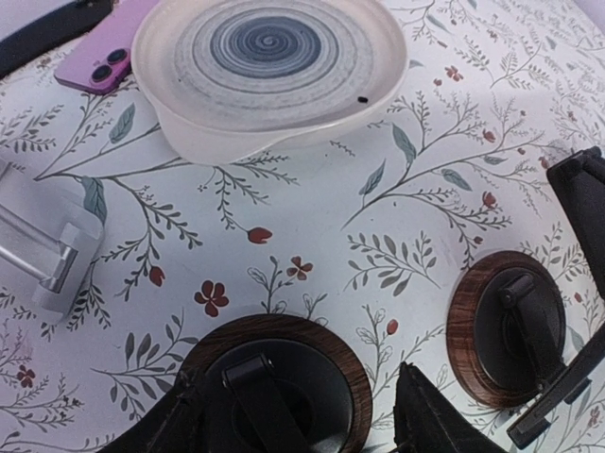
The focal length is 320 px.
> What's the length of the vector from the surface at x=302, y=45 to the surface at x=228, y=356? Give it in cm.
Approximately 19.4 cm.
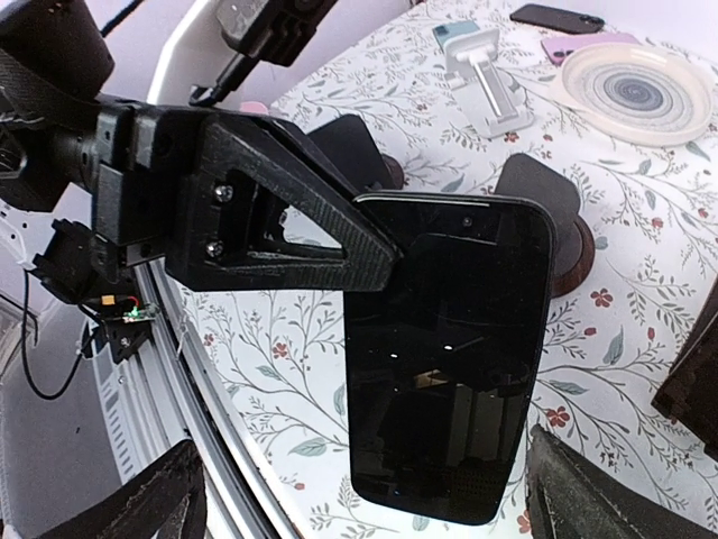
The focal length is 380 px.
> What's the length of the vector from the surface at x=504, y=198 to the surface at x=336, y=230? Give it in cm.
Approximately 5.3 cm.
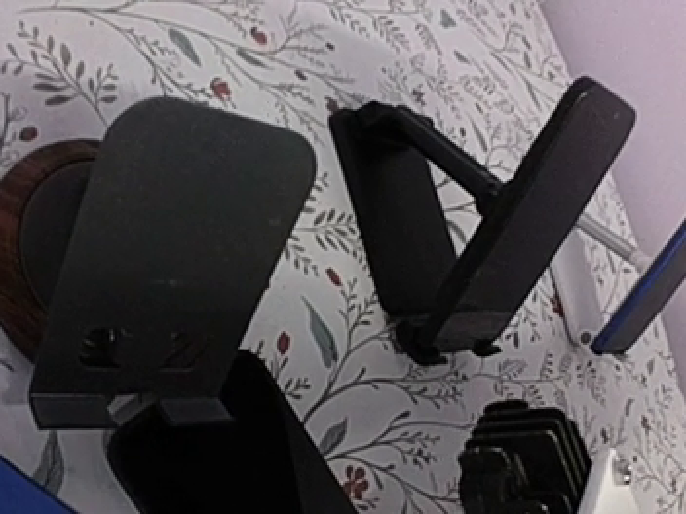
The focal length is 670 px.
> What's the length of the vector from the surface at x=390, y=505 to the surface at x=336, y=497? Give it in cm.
Approximately 4.1 cm.
